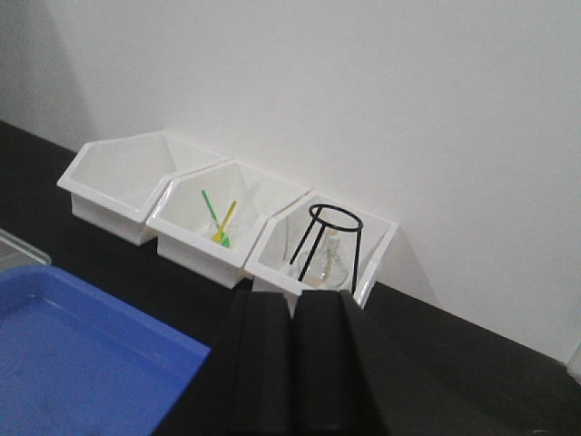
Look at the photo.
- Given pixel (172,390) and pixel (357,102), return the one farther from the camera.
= pixel (357,102)
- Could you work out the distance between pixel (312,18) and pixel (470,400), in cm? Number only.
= 57.8
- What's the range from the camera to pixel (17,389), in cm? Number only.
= 39.9
